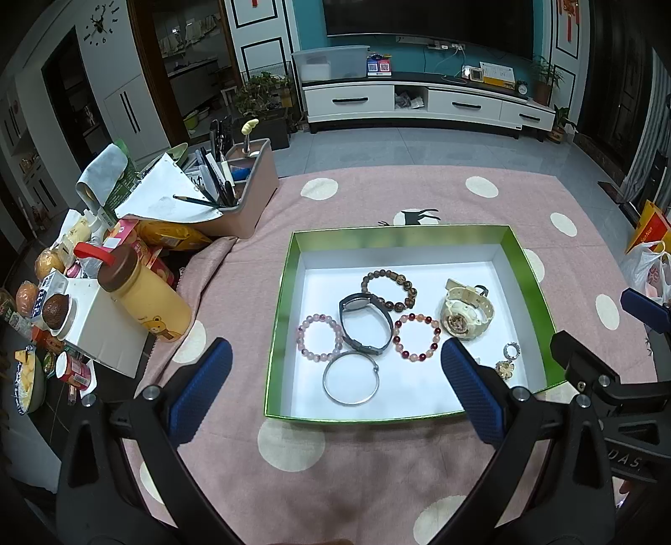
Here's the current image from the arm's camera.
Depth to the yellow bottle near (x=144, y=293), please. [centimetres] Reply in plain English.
Approximately 24.3 centimeters.
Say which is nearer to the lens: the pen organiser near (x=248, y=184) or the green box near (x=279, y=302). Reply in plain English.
I'd say the green box.
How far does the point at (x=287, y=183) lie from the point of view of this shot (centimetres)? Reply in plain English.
Estimated at 50.2 centimeters.
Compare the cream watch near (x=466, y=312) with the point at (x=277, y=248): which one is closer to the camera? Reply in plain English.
Pretty sure it's the cream watch near (x=466, y=312).
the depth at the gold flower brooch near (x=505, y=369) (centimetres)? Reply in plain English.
I'd say 22.2 centimeters.
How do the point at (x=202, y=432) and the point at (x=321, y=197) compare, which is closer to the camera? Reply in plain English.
The point at (x=202, y=432) sits closer.
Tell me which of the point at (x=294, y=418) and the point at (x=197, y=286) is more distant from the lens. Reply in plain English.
Probably the point at (x=197, y=286).
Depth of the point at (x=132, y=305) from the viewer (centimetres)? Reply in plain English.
Approximately 23.5 centimeters.
